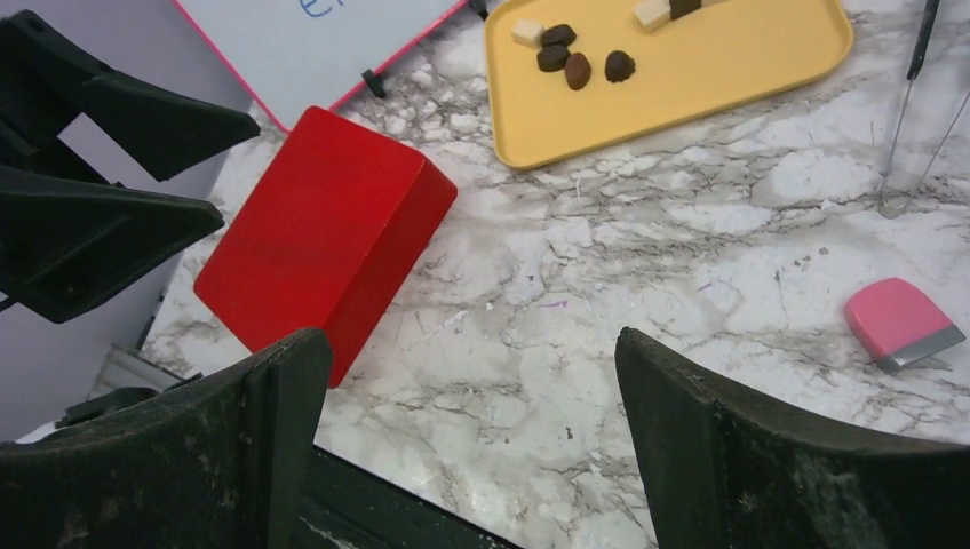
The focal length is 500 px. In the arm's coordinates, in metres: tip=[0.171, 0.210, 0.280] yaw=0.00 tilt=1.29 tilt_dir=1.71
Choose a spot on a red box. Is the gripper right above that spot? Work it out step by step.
Red box: pixel (341, 214)
Where the gripper would land: (634, 423)
Gap right in the image ≈ -0.242 m
Gap up in the image ≈ 0.201 m
Image right, in the arm's axes = (cos(yaw), sin(yaw)) = (cos(0.00), sin(0.00)) = (1.000, 0.000)
Image up, in the arm's axes = (-sin(yaw), cos(yaw)) = (0.000, 1.000)
Move = gap right · image right + gap up · image up = -0.242 · (1.000, 0.000) + 0.201 · (0.000, 1.000) = (-0.242, 0.201) m
Target = tip + move = (0.171, 0.210) + (-0.242, 0.201) = (-0.071, 0.411) m
Distance to move = √((-0.242)² + 0.201²) = 0.315 m
Lined up (within 0.02 m)? 0.315 ≥ 0.02, so no
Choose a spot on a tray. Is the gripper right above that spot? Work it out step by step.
Tray: pixel (749, 48)
Where the gripper would land: (634, 423)
Gap right in the image ≈ 0.135 m
Gap up in the image ≈ 0.304 m
Image right, in the arm's axes = (cos(yaw), sin(yaw)) = (cos(0.00), sin(0.00)) = (1.000, 0.000)
Image up, in the arm's axes = (-sin(yaw), cos(yaw)) = (0.000, 1.000)
Move = gap right · image right + gap up · image up = 0.135 · (1.000, 0.000) + 0.304 · (0.000, 1.000) = (0.135, 0.304) m
Target = tip + move = (0.171, 0.210) + (0.135, 0.304) = (0.306, 0.514) m
Distance to move = √(0.135² + 0.304²) = 0.333 m
Lined up (within 0.02 m)? 0.333 ≥ 0.02, so no
